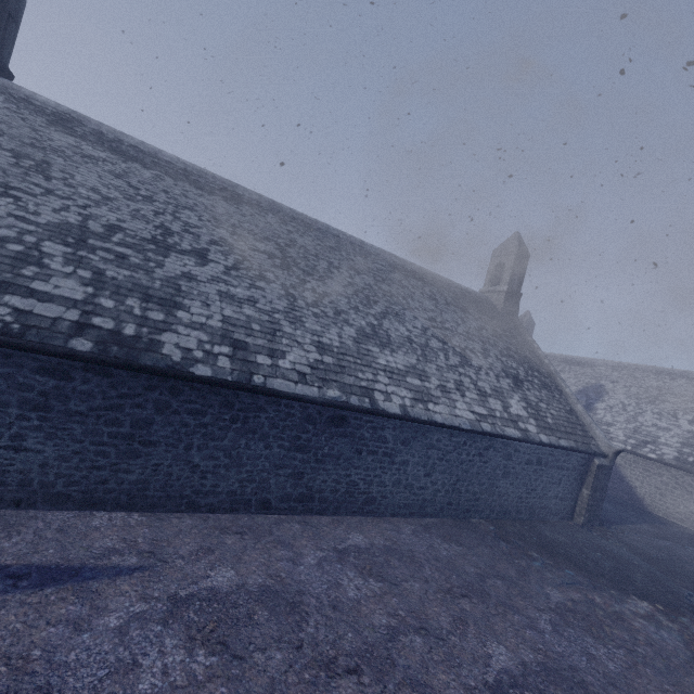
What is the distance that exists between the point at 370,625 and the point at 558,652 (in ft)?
11.5

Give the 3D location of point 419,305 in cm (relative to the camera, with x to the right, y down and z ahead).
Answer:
(293, -170, 1409)

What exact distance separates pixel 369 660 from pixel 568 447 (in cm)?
1119

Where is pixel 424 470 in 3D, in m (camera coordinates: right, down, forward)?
(2.24, 3.56, 10.03)

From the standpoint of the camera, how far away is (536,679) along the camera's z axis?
5348 millimetres

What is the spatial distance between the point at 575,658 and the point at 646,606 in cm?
433

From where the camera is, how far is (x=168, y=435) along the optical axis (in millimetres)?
6922

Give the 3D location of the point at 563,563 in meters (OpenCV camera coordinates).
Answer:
(6.04, 6.04, 9.70)

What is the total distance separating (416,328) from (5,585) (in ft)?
37.6

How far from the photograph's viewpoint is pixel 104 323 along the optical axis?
6.59 meters

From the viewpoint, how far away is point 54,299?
6395 millimetres

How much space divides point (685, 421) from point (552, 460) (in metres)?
15.0

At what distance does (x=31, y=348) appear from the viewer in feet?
18.7

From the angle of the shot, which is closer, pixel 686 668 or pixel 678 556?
pixel 686 668

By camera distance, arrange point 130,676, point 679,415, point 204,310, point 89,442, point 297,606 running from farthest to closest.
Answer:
point 679,415 → point 204,310 → point 89,442 → point 297,606 → point 130,676

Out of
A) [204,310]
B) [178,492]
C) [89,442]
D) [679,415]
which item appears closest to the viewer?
[89,442]

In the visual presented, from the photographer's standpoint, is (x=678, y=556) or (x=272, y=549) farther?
(x=678, y=556)

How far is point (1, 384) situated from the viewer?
5.72 m

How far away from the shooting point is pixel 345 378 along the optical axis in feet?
29.6

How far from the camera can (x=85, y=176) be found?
30.4 ft

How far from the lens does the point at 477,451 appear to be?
10.9 metres

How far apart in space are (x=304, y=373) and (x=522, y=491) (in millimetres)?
9234

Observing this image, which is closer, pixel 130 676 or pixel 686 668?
pixel 130 676
